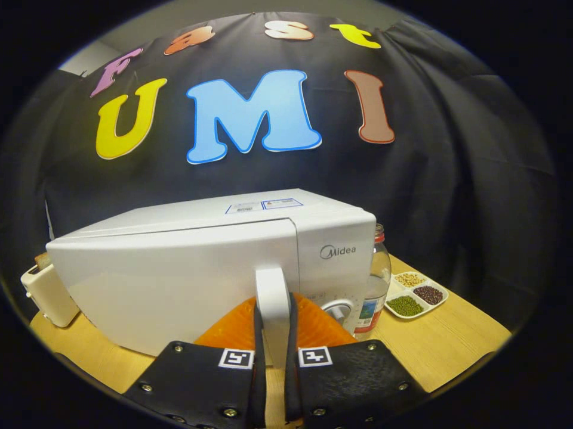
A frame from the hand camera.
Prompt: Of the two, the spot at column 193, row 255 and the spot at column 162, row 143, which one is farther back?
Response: the spot at column 162, row 143

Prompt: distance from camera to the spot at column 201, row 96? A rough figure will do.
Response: 41 cm

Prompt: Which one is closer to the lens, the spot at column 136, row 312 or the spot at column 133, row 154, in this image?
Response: the spot at column 136, row 312

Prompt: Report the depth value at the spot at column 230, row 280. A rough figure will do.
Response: 13 cm

